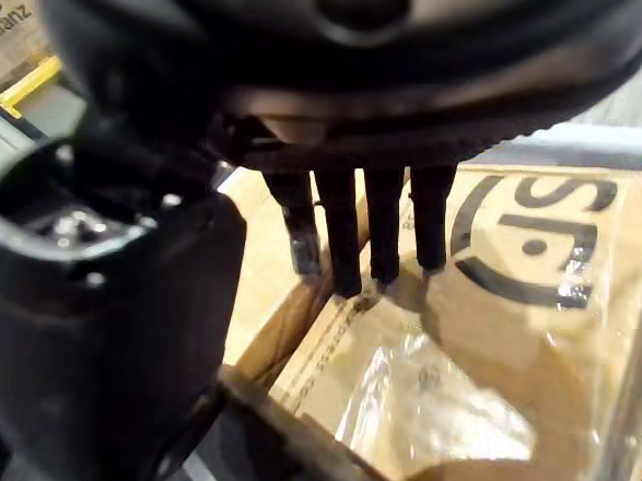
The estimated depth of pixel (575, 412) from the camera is 8.4 cm.
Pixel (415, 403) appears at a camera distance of 10.5 cm.
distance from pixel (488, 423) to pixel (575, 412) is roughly 2.3 cm
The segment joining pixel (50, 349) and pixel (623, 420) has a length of 12.6 cm.
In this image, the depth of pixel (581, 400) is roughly 8.3 cm.
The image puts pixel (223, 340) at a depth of 7.7 cm.
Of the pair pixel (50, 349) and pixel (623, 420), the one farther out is pixel (623, 420).
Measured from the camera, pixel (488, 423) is 9.6 cm away.
